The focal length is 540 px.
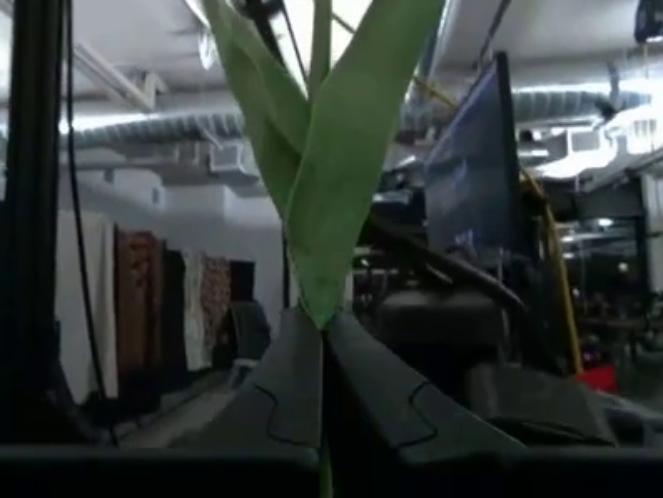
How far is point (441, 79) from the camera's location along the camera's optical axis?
14.009 feet

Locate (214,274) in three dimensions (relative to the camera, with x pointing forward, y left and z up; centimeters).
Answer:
(481.7, 106.5, -23.4)

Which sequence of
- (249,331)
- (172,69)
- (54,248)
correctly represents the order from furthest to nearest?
(172,69) > (249,331) > (54,248)

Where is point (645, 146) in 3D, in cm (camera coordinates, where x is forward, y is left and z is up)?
(480.7, -259.8, 86.0)

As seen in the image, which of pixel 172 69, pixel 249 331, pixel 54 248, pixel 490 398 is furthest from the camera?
pixel 172 69

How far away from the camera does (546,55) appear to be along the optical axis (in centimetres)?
425.5

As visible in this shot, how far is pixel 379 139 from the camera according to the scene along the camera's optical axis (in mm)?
112

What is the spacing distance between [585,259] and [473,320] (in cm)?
522.4

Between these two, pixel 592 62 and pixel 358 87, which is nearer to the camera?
pixel 358 87

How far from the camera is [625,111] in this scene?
4478 mm

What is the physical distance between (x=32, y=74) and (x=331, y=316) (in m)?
0.401

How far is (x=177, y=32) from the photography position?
3648mm

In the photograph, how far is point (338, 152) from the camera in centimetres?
11.0

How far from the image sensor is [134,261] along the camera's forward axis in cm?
413.5

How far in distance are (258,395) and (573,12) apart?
432.4 centimetres

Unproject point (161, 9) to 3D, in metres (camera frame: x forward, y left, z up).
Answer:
(3.384, 1.107, 1.555)

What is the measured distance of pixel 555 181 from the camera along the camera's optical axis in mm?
5266

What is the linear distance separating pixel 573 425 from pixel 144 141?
5.023 metres

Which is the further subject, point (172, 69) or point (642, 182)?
point (642, 182)

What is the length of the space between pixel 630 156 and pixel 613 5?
5.644ft

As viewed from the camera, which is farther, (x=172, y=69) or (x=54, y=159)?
(x=172, y=69)

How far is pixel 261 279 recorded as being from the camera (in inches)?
191.49

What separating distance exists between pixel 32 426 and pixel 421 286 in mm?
322
